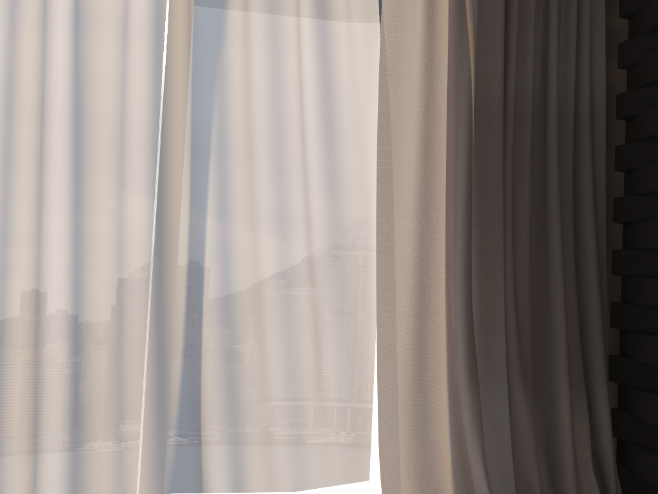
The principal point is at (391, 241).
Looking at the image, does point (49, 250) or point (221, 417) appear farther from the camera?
point (221, 417)

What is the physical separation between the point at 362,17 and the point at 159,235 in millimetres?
956

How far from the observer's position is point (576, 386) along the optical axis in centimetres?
206

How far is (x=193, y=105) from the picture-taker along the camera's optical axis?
162cm

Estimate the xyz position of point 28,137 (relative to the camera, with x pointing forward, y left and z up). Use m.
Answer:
(1.37, 0.88, 0.25)

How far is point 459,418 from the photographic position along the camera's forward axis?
1910mm

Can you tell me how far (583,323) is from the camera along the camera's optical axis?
2155 mm

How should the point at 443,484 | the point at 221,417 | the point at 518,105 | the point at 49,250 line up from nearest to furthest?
the point at 49,250 < the point at 221,417 < the point at 443,484 < the point at 518,105

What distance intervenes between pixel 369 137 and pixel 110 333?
0.96 meters

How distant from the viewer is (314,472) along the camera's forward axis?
1.75 m

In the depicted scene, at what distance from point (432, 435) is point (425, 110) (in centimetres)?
107

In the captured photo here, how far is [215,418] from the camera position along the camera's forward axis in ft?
5.43

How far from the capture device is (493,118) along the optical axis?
78.8 inches

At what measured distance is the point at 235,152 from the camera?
163 cm

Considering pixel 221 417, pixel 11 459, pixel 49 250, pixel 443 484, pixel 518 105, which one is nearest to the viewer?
pixel 11 459

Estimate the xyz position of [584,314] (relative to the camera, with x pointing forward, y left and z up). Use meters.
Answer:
(2.15, -0.73, -0.28)

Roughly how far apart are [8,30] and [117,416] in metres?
1.00

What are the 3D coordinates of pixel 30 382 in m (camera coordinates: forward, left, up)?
(1.37, 0.87, -0.34)

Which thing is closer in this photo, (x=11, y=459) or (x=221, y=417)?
(x=11, y=459)

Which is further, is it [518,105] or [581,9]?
[581,9]

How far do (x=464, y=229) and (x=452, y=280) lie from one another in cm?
19

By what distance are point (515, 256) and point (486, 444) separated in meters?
0.65

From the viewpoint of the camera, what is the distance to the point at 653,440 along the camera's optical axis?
1.96 metres
